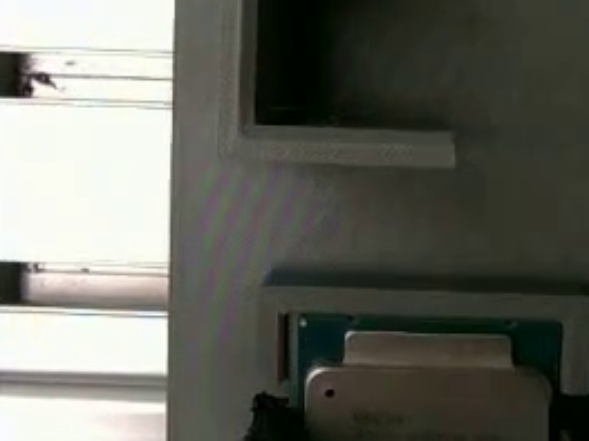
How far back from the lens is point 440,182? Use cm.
about 16.0 centimeters
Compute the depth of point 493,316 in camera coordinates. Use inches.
about 6.2 inches
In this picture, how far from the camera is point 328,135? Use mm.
about 123 millimeters
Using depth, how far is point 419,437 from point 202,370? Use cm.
about 4.3 centimeters
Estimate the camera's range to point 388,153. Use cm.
about 12.2 centimeters
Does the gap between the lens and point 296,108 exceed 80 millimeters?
yes
